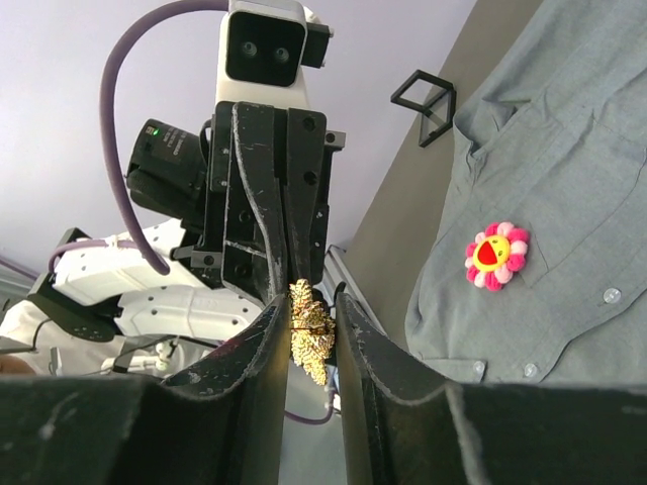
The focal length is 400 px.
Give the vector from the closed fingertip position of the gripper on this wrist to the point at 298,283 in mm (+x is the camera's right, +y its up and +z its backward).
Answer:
(-6, 6, -5)

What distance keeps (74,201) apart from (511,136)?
0.704m

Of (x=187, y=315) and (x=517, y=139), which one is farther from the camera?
(x=187, y=315)

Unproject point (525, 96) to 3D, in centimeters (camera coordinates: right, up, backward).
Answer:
(22.5, 16.7, -43.7)

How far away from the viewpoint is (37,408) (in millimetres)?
32

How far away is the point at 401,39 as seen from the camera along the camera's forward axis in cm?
69.4

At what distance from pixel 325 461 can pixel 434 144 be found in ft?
1.613

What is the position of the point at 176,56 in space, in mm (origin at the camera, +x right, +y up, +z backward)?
(-240, 310, -641)

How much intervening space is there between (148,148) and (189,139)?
0.031 meters

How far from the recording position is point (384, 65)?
2.312ft

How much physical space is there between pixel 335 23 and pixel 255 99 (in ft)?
1.718

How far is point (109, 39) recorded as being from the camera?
61.2 centimetres

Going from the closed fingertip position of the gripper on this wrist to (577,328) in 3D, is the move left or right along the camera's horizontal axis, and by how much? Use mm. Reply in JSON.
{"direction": "right", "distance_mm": 198}

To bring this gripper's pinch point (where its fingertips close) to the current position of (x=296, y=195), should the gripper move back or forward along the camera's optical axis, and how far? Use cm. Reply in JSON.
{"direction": "forward", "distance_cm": 5.1}

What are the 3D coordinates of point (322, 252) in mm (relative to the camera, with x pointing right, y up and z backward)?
(0, -4, -243)

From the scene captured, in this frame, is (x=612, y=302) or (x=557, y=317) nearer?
(x=612, y=302)

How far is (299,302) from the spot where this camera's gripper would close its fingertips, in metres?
0.006

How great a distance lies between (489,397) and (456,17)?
2.661 feet

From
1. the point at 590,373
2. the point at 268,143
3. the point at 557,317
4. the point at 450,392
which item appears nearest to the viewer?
the point at 450,392

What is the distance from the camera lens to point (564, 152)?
37.2cm

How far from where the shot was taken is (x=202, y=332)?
19.37 inches

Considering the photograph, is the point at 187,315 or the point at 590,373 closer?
the point at 590,373

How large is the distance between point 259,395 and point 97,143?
28.91 inches

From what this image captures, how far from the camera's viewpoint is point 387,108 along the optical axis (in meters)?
0.734

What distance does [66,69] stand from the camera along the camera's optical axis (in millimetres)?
617

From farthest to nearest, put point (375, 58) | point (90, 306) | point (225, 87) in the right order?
point (375, 58)
point (90, 306)
point (225, 87)

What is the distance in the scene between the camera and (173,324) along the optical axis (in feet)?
1.587
